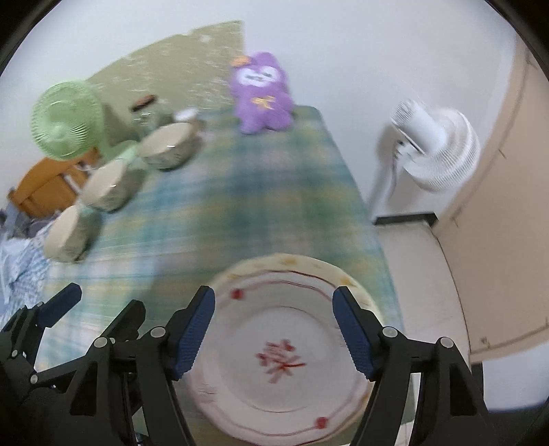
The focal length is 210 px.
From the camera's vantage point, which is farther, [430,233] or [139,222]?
[430,233]

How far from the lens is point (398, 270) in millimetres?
985

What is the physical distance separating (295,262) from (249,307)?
0.222 feet

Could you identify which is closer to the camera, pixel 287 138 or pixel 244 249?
pixel 244 249

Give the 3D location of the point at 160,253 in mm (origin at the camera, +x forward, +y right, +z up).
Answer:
(292, -173, -28)

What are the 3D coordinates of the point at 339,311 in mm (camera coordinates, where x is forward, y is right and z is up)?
(101, 35, -40)

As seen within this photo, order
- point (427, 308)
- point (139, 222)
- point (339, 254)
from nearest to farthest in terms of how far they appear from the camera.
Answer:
point (339, 254), point (139, 222), point (427, 308)

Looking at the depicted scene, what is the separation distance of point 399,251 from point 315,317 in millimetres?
1074

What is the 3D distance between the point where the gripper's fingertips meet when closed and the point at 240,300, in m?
0.087

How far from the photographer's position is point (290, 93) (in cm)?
49.6

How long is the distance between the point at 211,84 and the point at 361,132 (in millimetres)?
499

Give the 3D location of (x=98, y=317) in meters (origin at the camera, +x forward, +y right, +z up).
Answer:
(0.235, -0.280, -0.132)

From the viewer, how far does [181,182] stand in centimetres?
37.5

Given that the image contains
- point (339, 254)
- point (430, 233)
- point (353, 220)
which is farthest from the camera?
point (430, 233)

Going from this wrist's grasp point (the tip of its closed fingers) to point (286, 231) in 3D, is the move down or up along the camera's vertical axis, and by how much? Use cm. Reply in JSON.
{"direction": "up", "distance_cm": 4.1}

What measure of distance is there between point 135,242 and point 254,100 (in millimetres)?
373

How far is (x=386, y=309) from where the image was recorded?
0.731 feet

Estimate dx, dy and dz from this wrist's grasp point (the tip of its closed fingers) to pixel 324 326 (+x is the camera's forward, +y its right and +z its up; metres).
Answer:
(0.067, 0.051, -0.055)

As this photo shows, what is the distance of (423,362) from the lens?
2.26 inches

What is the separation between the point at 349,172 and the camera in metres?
0.357

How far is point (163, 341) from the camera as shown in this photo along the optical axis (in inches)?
2.64

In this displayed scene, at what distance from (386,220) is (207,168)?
41.26 inches

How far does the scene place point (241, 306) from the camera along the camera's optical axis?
0.204 m

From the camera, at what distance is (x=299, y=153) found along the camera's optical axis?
393 mm

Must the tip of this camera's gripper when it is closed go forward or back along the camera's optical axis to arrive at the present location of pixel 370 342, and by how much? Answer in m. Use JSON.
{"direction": "back", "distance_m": 0.060}

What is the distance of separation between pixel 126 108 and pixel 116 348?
69.0cm

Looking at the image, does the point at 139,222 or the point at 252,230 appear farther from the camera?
the point at 139,222
